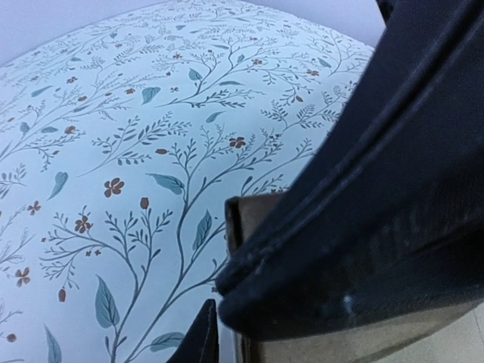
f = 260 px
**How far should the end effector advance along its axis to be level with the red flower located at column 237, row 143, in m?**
Approximately 0.142 m

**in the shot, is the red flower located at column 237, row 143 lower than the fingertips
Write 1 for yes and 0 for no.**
0

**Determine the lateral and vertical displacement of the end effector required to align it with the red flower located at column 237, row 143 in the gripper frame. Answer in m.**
Left 0.002 m, then up 0.024 m

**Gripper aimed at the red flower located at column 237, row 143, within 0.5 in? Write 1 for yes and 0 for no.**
0

